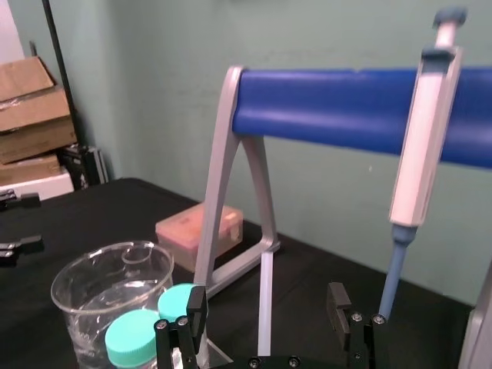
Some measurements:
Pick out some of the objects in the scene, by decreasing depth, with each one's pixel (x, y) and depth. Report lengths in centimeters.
cardboard box: [34, 117]; 151.7 cm
cardboard box: [24, 171]; 149.4 cm
clear plastic box: [180, 233]; 44.0 cm
clear glass beaker: [101, 285]; 28.0 cm

